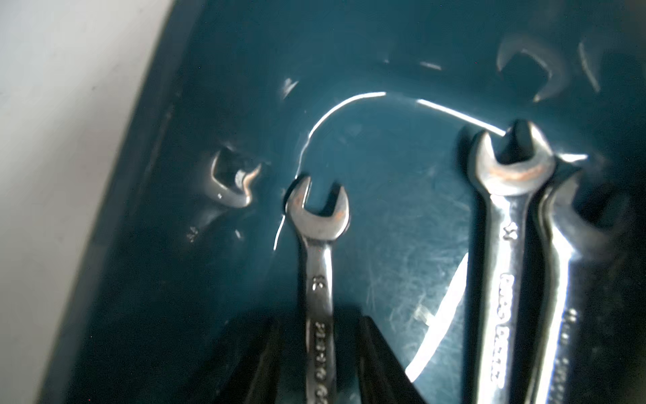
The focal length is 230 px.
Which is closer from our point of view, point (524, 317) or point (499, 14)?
point (499, 14)

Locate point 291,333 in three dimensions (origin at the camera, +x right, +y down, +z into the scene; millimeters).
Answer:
(-11, 51, 92)

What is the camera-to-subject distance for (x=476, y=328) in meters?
0.093

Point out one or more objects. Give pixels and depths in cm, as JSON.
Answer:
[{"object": "small wrench", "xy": [319, 266], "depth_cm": 9.0}]

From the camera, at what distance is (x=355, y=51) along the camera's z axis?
0.079m

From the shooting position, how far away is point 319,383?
85 millimetres

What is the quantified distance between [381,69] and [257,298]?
3.89 inches

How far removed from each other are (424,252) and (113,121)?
153mm

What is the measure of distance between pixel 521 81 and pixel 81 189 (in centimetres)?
18.9

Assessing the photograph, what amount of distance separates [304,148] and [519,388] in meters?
0.126

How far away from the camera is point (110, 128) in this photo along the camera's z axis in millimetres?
107

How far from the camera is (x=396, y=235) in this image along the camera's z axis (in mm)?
95

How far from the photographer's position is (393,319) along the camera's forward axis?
0.094m

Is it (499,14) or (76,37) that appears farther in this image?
(76,37)

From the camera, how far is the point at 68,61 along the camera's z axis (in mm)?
110

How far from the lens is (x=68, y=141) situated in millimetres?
108

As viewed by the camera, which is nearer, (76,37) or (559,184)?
(559,184)

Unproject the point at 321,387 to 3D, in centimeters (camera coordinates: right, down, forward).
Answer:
(0.1, 6.7, 8.5)
